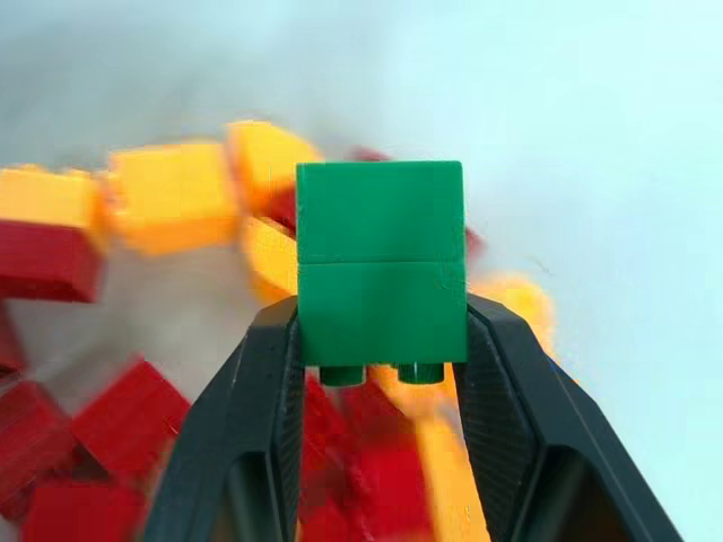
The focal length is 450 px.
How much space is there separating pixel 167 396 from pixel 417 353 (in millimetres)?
88

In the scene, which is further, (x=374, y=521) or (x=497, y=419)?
(x=374, y=521)

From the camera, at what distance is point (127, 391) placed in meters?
0.131

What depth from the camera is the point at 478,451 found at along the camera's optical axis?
0.079 meters

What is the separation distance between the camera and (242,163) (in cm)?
16.5

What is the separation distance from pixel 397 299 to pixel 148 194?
10.5 centimetres

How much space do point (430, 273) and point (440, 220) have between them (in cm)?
1.1

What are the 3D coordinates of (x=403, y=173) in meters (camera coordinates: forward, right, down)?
(0.087, 0.009, -0.019)

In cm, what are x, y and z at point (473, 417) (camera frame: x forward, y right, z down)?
(8.1, 2.2, 2.7)

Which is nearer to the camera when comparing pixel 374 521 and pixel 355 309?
pixel 355 309

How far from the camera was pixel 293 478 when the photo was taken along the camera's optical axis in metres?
0.071

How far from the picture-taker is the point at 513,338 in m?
0.073

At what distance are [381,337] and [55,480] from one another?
4.15 inches

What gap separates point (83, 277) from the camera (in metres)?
0.141

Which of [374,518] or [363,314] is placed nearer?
[363,314]

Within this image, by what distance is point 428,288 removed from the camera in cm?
8.3

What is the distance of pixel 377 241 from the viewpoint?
0.276 ft

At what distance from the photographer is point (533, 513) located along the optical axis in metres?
0.063

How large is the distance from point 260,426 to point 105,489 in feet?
0.294

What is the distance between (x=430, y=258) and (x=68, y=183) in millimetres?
127

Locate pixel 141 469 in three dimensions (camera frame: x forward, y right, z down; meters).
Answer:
(0.124, -0.060, 0.056)
